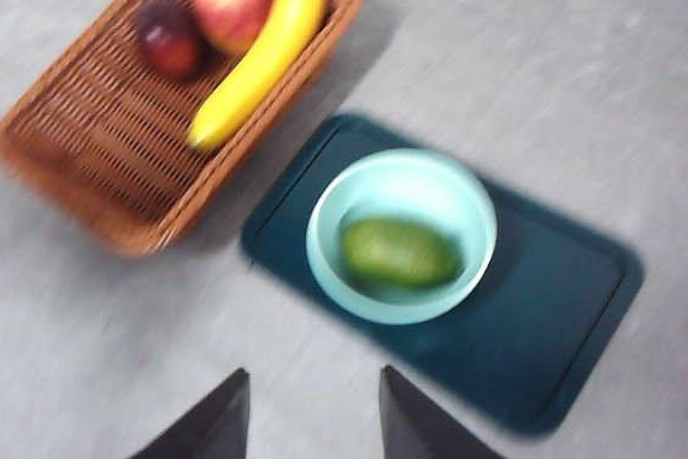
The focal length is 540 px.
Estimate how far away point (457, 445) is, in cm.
8.6
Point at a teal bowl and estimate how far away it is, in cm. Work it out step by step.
Pixel: (401, 187)
Edges: (322, 196), (481, 275)
Apparent span = √((481 - 322)² + (275 - 196)²) = 178 px
Real span ≈ 11.9 cm
Distance = focal length · real span / apparent span = 540 · 11.9 / 178 = 36.1 cm
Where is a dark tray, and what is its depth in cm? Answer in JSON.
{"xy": [556, 329], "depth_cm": 37.6}
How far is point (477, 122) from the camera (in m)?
0.446
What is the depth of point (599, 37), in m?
0.457
